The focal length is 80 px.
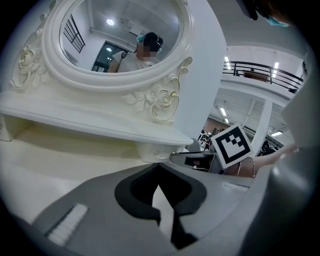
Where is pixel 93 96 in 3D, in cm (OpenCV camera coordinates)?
(-17.5, -8.1, 15.8)

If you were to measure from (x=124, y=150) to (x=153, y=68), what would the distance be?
0.870ft

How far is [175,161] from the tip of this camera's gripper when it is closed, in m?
0.105

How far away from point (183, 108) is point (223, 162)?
1.159 feet

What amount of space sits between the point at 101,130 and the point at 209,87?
693 millimetres

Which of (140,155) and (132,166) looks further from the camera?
(140,155)

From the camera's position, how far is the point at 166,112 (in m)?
0.307

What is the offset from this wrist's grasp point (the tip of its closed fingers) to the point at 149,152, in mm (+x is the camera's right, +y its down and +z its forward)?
(-32, 14, 84)

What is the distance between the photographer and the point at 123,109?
220 millimetres

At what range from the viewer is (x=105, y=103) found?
0.184m

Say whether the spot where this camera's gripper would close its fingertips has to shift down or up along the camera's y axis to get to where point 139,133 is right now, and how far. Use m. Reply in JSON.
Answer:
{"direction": "up", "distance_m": 0.040}

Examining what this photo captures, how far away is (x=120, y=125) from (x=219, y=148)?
201 millimetres

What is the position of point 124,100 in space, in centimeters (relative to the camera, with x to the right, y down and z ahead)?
(-10.2, -8.0, 21.0)

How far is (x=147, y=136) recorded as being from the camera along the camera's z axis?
0.152 metres

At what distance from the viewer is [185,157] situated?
17.4 centimetres

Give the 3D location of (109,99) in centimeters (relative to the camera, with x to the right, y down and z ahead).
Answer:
(-13.9, -7.7, 18.6)

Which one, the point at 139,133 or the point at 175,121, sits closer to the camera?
the point at 139,133

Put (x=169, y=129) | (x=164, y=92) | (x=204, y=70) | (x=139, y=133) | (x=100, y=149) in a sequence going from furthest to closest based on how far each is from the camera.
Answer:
(x=204, y=70)
(x=169, y=129)
(x=164, y=92)
(x=100, y=149)
(x=139, y=133)

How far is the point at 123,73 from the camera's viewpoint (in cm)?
16.6

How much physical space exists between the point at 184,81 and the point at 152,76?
212 millimetres

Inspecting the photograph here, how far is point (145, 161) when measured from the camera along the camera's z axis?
202mm

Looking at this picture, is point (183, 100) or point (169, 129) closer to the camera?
point (169, 129)

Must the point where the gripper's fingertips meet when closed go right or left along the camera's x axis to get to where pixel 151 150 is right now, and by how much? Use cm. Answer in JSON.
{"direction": "left", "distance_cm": 2.8}

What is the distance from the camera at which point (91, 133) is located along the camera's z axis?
0.322 ft

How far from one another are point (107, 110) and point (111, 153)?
12.3 centimetres

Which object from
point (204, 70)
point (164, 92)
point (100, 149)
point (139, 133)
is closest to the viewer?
point (139, 133)

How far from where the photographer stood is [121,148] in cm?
21.2
